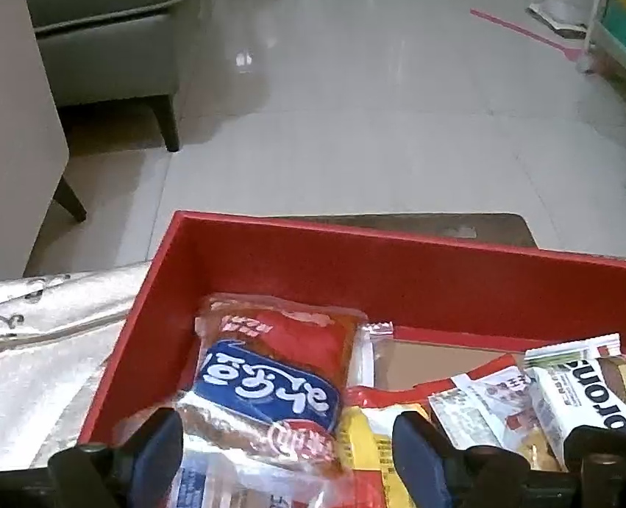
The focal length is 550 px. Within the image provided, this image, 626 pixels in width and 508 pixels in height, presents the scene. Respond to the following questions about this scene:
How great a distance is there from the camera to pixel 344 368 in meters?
0.24

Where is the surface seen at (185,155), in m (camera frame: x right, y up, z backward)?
(-0.205, 0.162, -0.864)

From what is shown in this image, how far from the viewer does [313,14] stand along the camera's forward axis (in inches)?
51.91

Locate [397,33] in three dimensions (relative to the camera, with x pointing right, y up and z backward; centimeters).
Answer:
(20.7, 53.4, -123.7)

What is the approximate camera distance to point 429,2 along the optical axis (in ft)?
4.64

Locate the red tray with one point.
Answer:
(418, 272)

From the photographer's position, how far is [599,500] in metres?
0.07

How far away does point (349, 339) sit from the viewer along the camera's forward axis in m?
0.26

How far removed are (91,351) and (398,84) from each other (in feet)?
2.97

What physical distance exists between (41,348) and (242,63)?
0.94 m

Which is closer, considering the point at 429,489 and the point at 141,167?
the point at 429,489

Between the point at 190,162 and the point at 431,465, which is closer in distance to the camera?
the point at 431,465

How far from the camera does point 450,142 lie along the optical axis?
2.965 feet

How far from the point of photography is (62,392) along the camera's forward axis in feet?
0.85

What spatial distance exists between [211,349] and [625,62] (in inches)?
42.60

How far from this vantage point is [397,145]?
2.938 ft

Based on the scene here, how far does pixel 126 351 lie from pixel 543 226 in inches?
27.66

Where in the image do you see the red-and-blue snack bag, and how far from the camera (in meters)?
(275, 371), 0.209 meters

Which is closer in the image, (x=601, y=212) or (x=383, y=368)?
(x=383, y=368)
